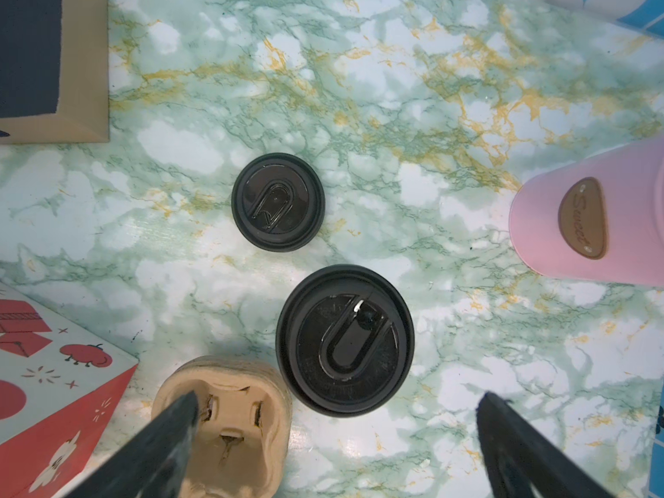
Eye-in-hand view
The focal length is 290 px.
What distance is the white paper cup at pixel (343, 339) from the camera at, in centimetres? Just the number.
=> 17.1
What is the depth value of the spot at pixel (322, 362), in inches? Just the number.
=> 6.7
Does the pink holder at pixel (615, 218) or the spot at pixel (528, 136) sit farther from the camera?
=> spot at pixel (528, 136)
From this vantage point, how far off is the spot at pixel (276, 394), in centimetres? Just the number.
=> 21.9
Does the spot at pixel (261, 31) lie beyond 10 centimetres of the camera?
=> Yes
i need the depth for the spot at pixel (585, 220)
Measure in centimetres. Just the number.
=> 22.4
